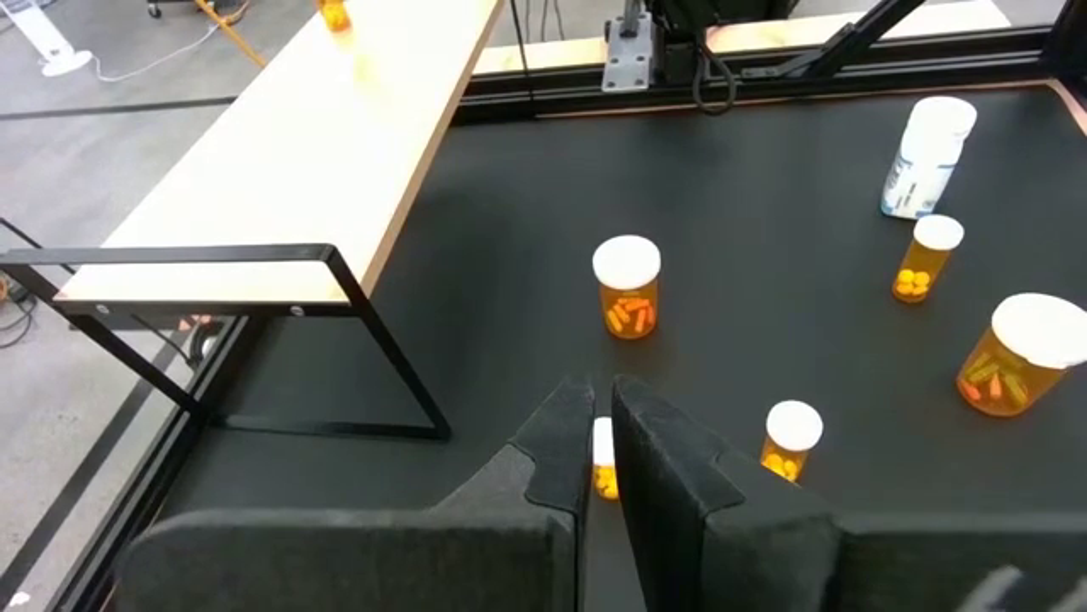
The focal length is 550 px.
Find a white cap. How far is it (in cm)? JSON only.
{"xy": [629, 255], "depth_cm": 37.7}
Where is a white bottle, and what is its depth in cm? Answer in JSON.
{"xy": [945, 116], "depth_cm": 39.2}
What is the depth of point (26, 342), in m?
1.868
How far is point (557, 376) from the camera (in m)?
0.405
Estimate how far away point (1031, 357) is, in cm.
28.8
